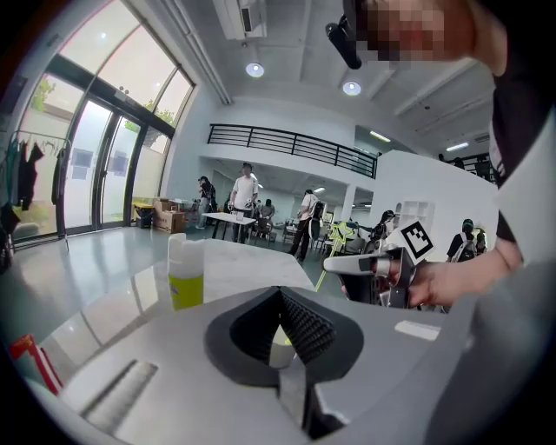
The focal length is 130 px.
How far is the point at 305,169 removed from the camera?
3.802 meters

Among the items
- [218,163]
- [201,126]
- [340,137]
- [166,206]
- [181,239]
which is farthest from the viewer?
[218,163]

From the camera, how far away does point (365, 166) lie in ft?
13.325

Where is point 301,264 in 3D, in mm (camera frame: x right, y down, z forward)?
(488, 887, 2602)

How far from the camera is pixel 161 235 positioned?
2306mm

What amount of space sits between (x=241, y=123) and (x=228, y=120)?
0.596 meters

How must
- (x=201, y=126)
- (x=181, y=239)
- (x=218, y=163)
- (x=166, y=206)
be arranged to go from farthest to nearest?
(x=218, y=163)
(x=201, y=126)
(x=166, y=206)
(x=181, y=239)

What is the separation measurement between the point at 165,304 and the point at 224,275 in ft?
0.831

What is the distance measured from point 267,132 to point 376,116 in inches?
173.62

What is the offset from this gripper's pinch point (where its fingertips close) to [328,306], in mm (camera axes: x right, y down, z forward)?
(43, 31, 2)

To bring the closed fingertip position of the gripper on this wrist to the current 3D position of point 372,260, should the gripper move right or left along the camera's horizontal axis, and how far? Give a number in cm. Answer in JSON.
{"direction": "right", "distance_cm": 14.4}

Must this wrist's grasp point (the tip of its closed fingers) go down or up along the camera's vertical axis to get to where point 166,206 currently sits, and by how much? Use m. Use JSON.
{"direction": "up", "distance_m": 0.430}

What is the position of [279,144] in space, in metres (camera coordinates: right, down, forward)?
(0.068, -2.532, 3.955)

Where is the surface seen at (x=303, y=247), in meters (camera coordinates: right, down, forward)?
(0.572, 0.559, 2.788)

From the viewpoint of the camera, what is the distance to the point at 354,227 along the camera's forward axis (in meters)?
3.211

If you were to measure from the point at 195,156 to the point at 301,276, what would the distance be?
475.7 centimetres

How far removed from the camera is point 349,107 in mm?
3603

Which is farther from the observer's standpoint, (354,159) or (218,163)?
(218,163)

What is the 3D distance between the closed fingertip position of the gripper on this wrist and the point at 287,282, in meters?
0.490

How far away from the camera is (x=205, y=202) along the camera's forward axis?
3.510 metres

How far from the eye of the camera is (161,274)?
36.1 centimetres

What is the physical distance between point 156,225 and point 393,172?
6554 mm

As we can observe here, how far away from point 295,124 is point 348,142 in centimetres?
196.7

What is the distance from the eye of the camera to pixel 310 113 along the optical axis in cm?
377.0

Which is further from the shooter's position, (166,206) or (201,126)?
(201,126)

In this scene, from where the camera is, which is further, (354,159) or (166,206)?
(354,159)

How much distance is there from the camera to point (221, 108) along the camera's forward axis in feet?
12.592
